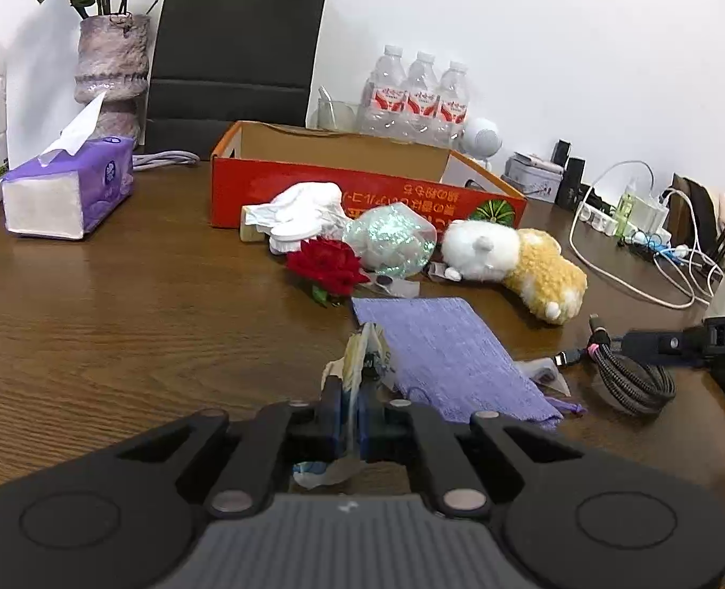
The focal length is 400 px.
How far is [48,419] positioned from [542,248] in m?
0.377

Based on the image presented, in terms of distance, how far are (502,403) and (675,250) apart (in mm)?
737

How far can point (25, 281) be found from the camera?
23.0 centimetres

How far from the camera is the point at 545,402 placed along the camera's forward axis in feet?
0.720

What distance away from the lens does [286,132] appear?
52.6 centimetres

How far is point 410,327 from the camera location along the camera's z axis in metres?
0.274

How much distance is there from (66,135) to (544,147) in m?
0.877

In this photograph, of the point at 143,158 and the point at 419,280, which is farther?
the point at 143,158

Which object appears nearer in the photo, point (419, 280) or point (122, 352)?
point (122, 352)

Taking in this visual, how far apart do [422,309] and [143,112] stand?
0.577 meters

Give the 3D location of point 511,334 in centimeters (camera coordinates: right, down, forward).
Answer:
(11.9, 3.2, 30.0)

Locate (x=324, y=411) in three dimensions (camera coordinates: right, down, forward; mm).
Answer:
(-10, 31, 103)

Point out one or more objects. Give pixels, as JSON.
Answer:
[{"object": "crumpled wrapper", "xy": [364, 357]}]

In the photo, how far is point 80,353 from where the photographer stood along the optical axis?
193 millimetres

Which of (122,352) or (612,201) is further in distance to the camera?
(612,201)

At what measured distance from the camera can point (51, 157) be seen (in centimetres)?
25.7

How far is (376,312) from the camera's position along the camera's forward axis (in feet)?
0.919

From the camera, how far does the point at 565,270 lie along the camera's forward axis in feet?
1.004
